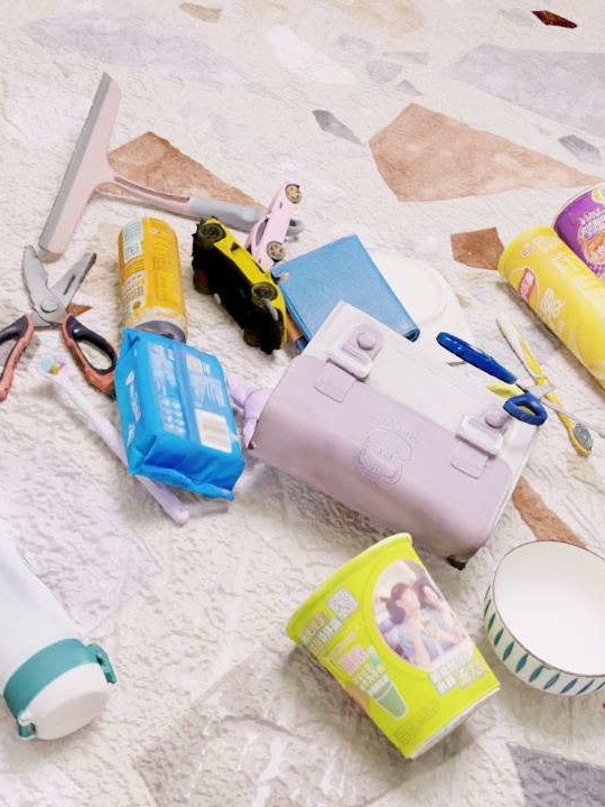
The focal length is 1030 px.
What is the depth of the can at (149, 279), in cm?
95.0
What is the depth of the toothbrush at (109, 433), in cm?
83.7
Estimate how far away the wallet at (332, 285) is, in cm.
95.4
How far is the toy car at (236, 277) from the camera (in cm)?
96.5
